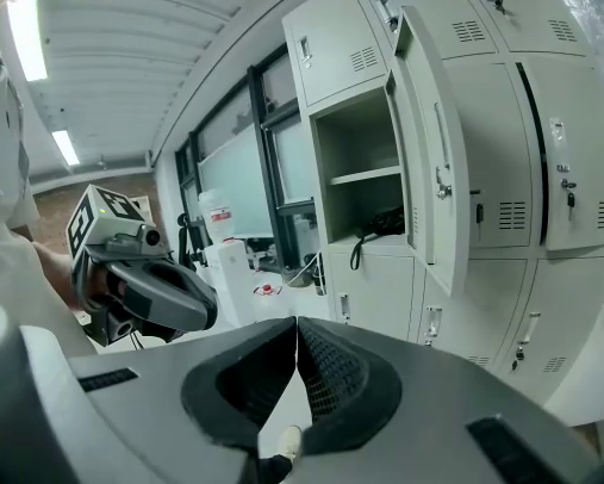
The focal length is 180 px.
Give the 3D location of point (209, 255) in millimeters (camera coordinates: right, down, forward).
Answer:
(-860, 132, 1559)

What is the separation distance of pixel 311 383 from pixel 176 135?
3656mm

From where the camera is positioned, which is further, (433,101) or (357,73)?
(357,73)

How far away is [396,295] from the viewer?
1.601ft

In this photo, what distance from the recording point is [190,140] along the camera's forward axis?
7.879 feet

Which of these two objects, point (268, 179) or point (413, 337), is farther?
point (268, 179)

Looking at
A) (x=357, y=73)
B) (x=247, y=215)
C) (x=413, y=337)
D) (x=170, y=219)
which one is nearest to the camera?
(x=357, y=73)

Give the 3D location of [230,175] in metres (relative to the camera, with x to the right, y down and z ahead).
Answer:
(-0.879, -0.809, 2.039)

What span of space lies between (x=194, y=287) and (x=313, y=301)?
4.232 ft

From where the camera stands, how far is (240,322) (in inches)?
61.77

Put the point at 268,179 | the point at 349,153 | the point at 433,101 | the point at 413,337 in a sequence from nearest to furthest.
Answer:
the point at 433,101
the point at 413,337
the point at 349,153
the point at 268,179

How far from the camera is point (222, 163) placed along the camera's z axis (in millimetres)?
2100

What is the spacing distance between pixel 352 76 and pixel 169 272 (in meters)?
0.60

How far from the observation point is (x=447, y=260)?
0.744 feet

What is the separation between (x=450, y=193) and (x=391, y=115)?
1.014 feet

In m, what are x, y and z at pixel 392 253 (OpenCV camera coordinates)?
(0.249, 0.033, 0.466)

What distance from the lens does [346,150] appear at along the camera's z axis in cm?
66.2

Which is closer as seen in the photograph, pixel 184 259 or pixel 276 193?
pixel 276 193

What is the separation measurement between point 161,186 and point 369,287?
429.5 cm

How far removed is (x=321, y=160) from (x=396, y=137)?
0.782ft

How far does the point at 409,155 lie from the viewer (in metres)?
0.34

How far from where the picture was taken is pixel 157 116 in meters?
1.98

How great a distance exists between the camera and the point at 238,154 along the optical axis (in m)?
1.85
